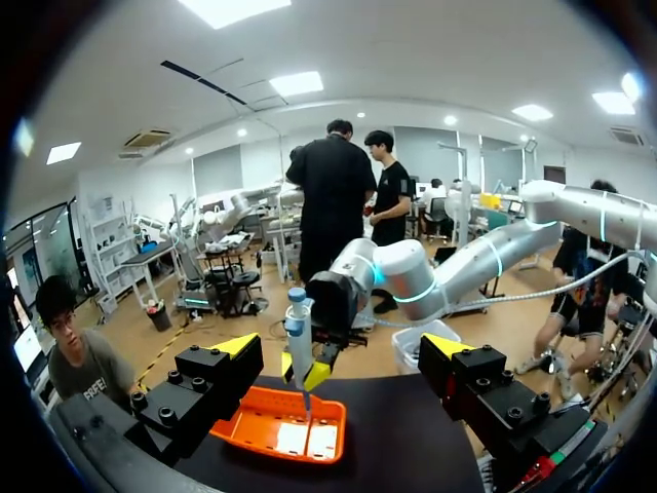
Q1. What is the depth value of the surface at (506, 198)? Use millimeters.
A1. 3713

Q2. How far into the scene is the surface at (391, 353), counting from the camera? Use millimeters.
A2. 1561

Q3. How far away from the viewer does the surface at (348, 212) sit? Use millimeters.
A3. 1280

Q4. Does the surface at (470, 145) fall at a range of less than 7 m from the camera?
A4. yes

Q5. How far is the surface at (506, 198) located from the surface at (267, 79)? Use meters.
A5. 5.048

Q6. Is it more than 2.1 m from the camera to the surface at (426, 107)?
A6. yes

